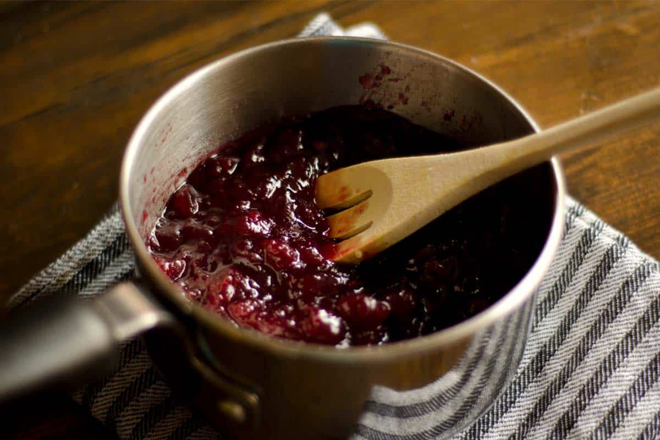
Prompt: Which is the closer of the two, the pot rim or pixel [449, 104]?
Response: the pot rim

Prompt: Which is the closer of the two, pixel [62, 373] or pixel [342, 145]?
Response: pixel [62, 373]

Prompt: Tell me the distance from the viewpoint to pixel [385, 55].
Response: 20.1 in

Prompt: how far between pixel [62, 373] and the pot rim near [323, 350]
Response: 3.6 in

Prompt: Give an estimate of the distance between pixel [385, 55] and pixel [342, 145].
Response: 2.0 in

